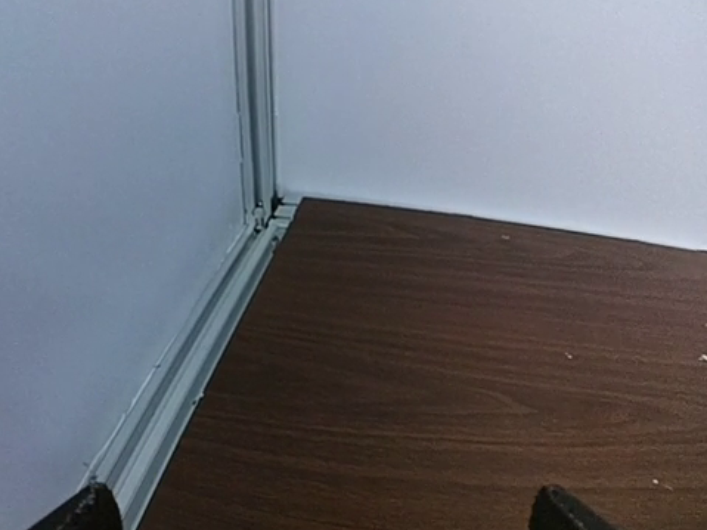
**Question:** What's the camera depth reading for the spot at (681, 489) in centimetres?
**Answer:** 23.0

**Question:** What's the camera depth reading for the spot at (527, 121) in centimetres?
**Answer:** 45.9

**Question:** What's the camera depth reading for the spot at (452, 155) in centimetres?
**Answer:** 49.2

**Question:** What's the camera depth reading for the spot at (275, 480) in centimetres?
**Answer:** 23.9

